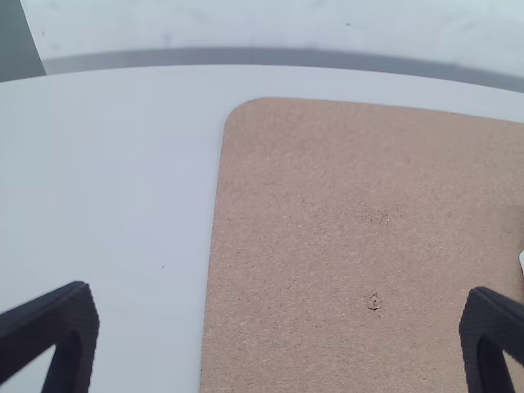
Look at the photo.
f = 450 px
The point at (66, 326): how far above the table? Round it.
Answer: ~23 centimeters
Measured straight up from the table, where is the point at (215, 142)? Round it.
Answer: ~0 centimeters
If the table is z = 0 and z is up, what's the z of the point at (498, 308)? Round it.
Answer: ~23 centimeters
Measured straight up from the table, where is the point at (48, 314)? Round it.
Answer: ~24 centimeters
